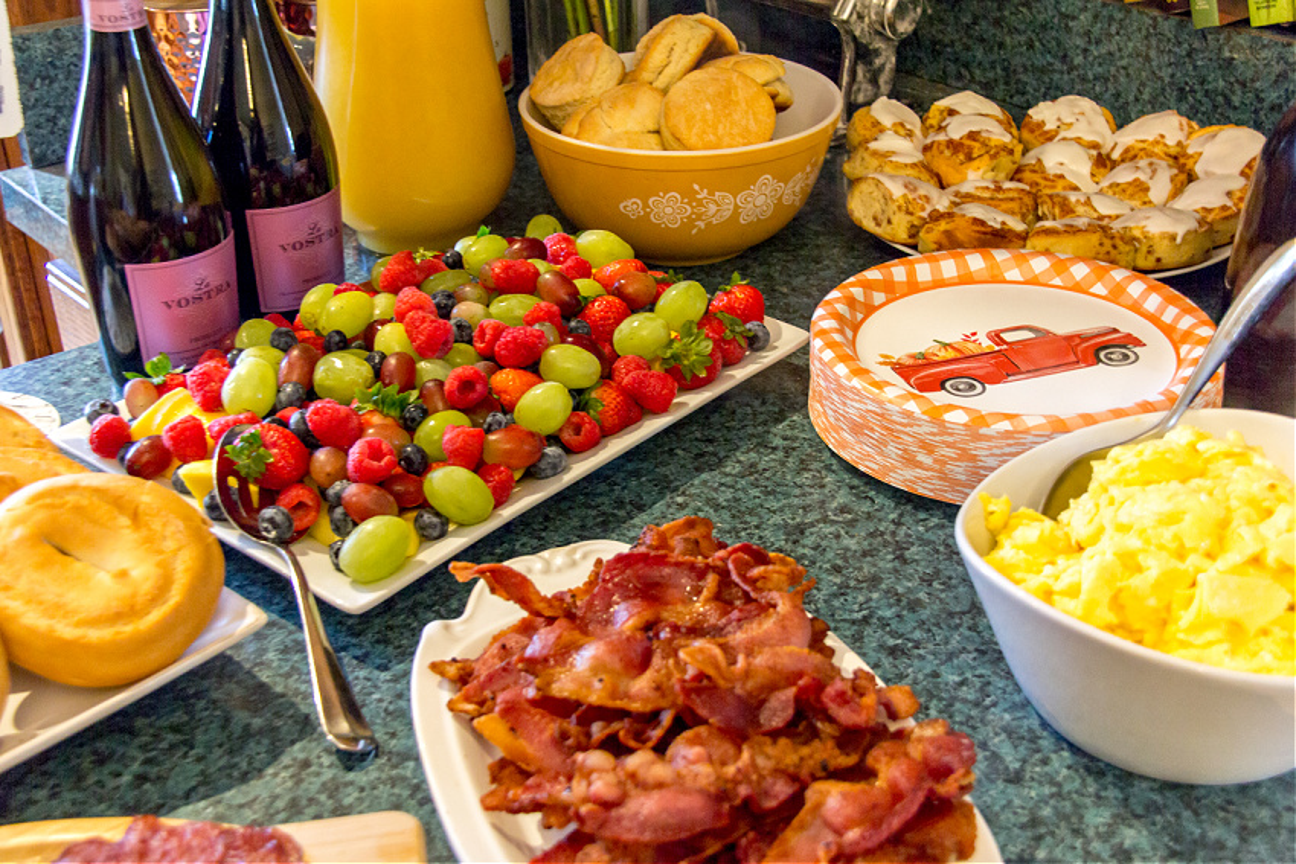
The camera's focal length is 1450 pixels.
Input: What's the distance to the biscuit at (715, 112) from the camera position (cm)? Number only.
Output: 93.8
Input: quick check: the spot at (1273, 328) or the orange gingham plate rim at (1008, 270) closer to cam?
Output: spot at (1273, 328)
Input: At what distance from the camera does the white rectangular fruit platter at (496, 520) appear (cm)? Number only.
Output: 72.0
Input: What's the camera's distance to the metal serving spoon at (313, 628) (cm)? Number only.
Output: 65.6
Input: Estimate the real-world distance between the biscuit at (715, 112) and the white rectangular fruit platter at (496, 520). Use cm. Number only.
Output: 35.2
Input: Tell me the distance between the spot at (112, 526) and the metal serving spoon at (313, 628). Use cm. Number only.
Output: 9.8
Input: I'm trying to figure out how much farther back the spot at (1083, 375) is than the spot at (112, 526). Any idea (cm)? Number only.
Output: 17.8
